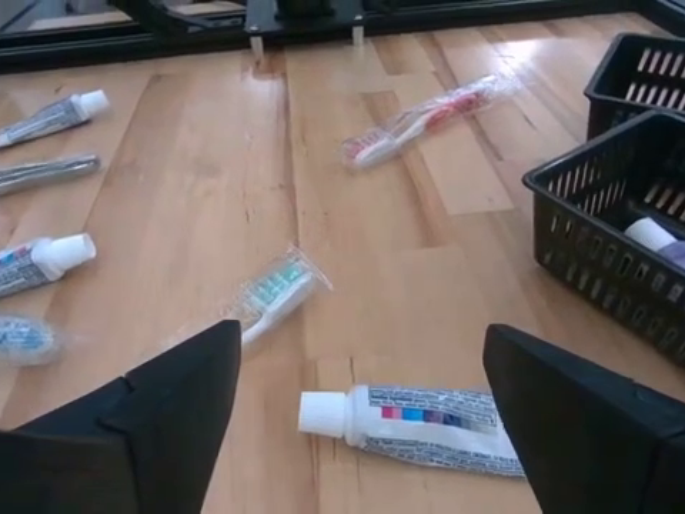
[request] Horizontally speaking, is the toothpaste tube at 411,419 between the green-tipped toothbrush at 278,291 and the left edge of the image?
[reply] No
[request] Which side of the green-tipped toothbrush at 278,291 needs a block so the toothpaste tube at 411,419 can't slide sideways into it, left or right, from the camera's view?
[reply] Right
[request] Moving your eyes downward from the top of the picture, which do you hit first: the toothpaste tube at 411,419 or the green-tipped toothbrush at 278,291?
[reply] The green-tipped toothbrush
